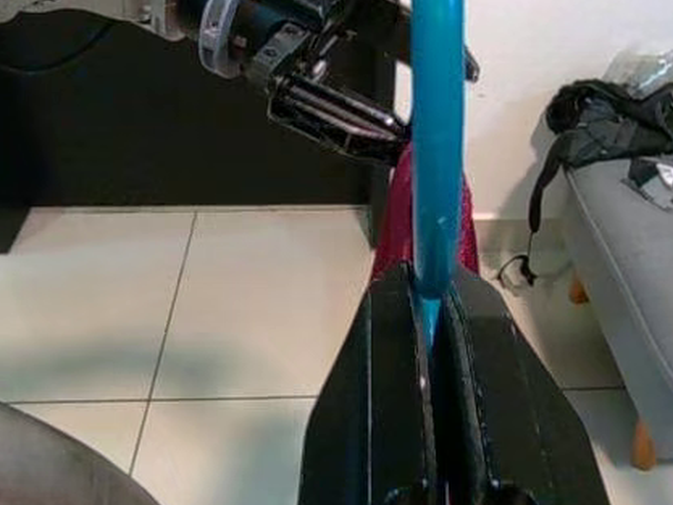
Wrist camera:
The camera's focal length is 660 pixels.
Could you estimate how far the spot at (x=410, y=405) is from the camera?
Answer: Approximately 7.2cm.
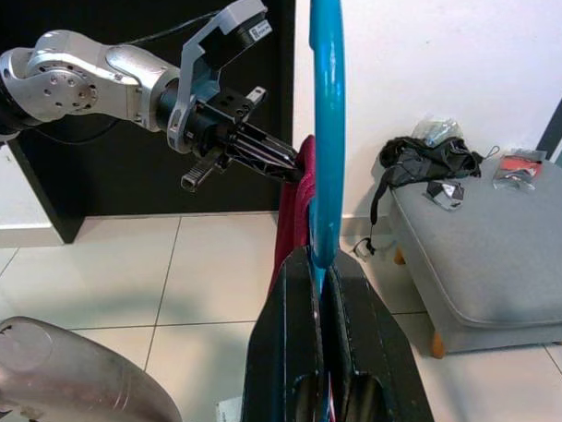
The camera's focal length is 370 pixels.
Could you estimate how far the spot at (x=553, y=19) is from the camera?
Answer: Approximately 98.7cm.
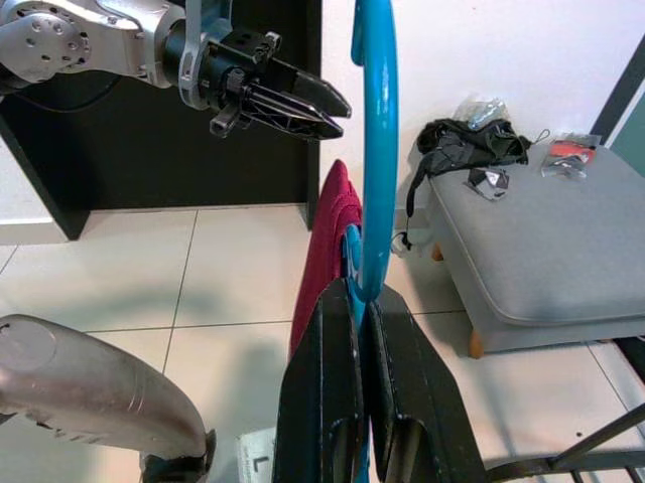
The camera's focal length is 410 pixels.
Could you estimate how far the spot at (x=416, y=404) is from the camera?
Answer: Approximately 6.6cm.
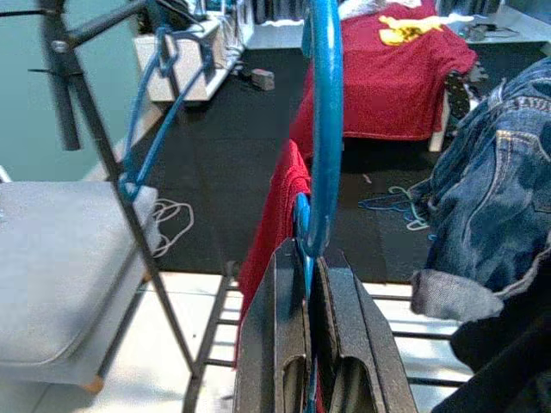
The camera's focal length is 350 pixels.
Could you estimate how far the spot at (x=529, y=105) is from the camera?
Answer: Approximately 33.1cm.
